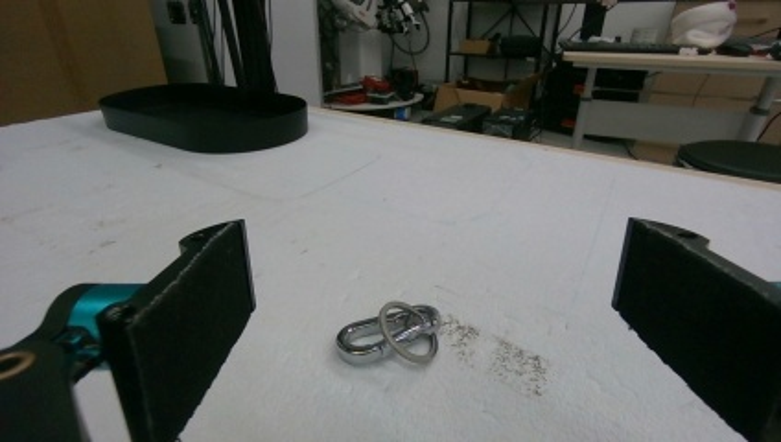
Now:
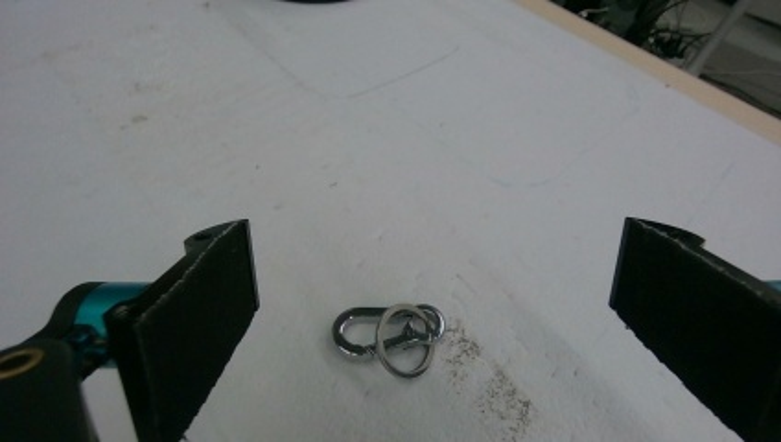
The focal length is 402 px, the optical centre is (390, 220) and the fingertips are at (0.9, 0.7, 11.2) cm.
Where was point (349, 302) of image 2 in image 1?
[345, 324]
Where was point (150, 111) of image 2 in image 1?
[117, 237]
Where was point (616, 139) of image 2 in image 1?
[524, 182]
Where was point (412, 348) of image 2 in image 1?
[417, 340]
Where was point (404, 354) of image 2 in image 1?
[411, 345]
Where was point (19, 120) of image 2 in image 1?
out of view
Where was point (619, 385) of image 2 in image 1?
[607, 325]
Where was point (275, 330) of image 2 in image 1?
[280, 361]
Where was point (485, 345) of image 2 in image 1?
[481, 326]
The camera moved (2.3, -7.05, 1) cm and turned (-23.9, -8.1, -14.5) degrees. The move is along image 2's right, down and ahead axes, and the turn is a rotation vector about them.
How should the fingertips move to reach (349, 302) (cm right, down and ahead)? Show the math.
In image 1: (345, 324)
Lens distortion: small
Without the rotation = (345, 324) rotated by (23.9, 8.1, 14.5) degrees = (400, 148)
Shift in y = 148 − 302 = -154 px
Pixels from centre = 148 − 220 = -72 px
Depth = (focal length × move down − pixels from centre × move ahead) ÷ shift = (402 × (-7.05) − (-72) × 1) ÷ (-154) = (-2834.1 − (-72)) ÷ (-154) = -2762.1 ÷ (-154) = 17.9 cm
Right of the camera = (x − centre x) × depth ÷ focal length = (349 − 390) × 17.9 ÷ 402 = -1.8 cm
Down from the camera = (y − centre y) × depth ÷ focal length = (302 − 220) × 17.9 ÷ 402 = 3.7 cm
Offset = (right, down, depth) − fingertips = (-1.8, 3.7, 17.9) − (0.9, 0.7, 11.2) = (-2.7, 3.0, 6.7) cm
Between the fingers? no
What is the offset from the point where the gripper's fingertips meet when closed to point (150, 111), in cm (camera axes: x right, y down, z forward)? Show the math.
In image 1: (117, 237)
Lens distortion: small
Without the rotation = (117, 237) rotated by (23.9, 8.1, 14.5) degrees = (196, 3)
Shift in y = 3 − 111 = -108 px
Pixels from centre = 3 − 220 = -217 px
Depth = (focal length × move down − pixels from centre × move ahead) ÷ shift = (402 × (-7.05) − (-217) × 1) ÷ (-108) = (-2834.1 − (-217)) ÷ (-108) = -2617.1 ÷ (-108) = 24.2 cm
Right of the camera ≈ -14.6 cm
Down from the camera ≈ -6.6 cm
Offset = (right, down, depth) − fingertips = (-14.6, -6.6, 24.2) − (0.9, 0.7, 11.2) = (-15.5, -7.3, 13.0) cm
Between the fingers? no
